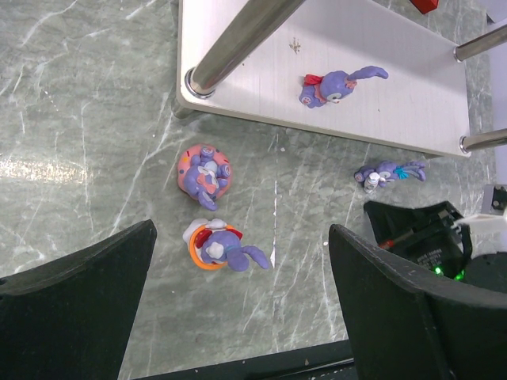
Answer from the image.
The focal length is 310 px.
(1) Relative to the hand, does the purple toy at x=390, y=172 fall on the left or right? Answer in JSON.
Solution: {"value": "right"}
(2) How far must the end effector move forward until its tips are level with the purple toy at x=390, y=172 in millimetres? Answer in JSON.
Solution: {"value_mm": 250}
